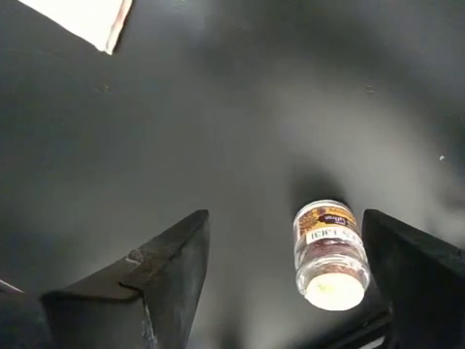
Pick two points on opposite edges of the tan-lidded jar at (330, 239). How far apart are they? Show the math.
Actual size ≈ 6.4 cm
Opposite edges: (328, 200), (335, 310)
Size in the image = √((335 − 328)² + (310 − 200)²) = 110 px
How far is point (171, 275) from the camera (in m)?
0.07
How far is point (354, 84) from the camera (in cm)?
16.4
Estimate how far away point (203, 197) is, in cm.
20.7
